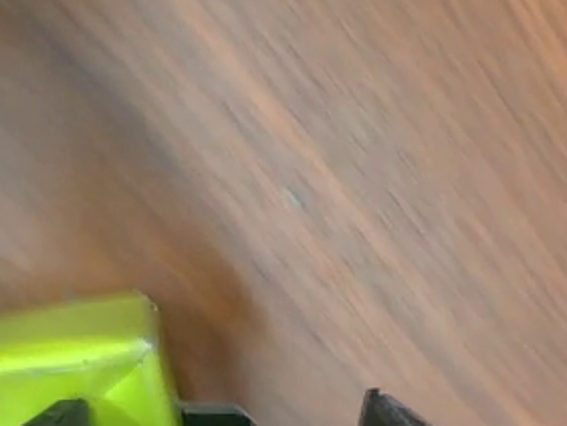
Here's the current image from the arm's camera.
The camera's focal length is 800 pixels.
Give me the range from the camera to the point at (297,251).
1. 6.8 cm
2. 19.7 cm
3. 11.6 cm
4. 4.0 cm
2

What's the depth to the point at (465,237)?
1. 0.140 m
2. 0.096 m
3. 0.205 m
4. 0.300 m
3

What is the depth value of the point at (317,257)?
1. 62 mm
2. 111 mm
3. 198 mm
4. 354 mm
3

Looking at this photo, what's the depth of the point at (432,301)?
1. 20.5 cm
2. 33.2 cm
1

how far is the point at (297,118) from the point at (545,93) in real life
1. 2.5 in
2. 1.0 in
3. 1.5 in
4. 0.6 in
1

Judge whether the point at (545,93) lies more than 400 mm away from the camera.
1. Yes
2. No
2

